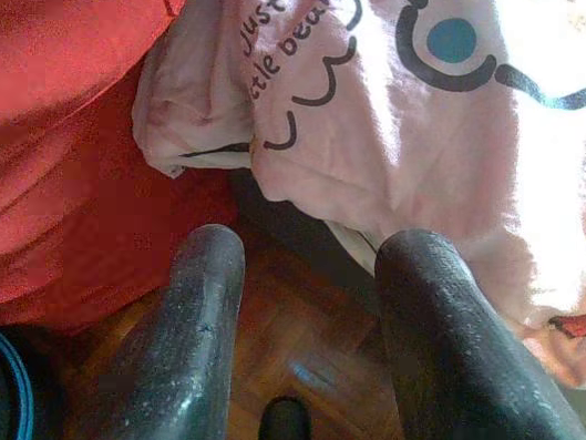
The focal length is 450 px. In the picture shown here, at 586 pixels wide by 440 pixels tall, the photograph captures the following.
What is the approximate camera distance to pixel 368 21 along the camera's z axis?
27.1 centimetres

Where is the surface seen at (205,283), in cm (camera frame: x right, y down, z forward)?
(-1.5, 1.1, 7.5)

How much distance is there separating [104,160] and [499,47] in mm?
330

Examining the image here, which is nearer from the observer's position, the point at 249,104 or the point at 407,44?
the point at 407,44

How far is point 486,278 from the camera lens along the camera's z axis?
28.0 cm

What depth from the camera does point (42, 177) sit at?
34.4 cm

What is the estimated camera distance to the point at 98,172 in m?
0.406

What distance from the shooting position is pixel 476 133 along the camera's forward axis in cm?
26.0

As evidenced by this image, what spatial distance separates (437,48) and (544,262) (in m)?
0.140

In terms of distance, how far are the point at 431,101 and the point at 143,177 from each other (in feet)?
1.044

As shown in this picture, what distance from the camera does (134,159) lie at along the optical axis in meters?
0.446

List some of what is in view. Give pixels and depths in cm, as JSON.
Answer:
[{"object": "wooden floor", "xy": [298, 343], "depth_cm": 65.6}, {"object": "pink quilt", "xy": [543, 134], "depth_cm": 25.4}]

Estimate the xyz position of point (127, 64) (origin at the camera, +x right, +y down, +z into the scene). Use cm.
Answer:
(-10.2, -9.5, 27.1)

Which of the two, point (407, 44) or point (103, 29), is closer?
point (103, 29)

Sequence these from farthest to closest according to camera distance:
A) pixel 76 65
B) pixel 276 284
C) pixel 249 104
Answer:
pixel 276 284
pixel 249 104
pixel 76 65

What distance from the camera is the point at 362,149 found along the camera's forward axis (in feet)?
0.946

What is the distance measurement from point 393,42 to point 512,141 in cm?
8.9

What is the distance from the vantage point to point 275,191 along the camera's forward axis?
33.6 cm
